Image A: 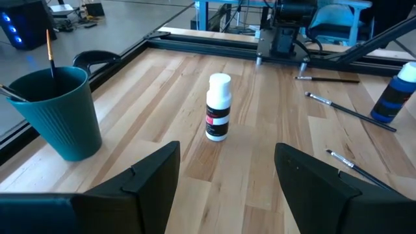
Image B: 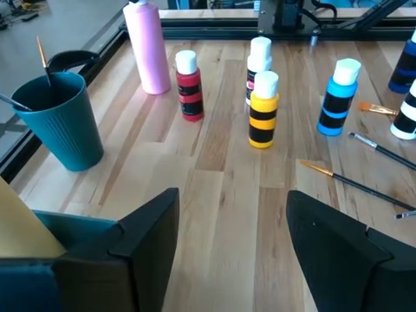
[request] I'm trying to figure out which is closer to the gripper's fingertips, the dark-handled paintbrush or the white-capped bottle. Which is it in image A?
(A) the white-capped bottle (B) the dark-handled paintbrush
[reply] A
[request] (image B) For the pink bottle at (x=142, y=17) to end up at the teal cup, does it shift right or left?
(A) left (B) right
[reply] A
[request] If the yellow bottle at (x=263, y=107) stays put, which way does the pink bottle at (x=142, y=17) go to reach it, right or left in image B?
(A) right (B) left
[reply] A
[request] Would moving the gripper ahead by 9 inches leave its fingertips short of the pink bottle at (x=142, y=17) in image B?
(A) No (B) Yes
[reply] B
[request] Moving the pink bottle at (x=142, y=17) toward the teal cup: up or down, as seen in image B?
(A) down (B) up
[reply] A
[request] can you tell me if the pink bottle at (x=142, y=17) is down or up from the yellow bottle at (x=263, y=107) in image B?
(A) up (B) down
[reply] A
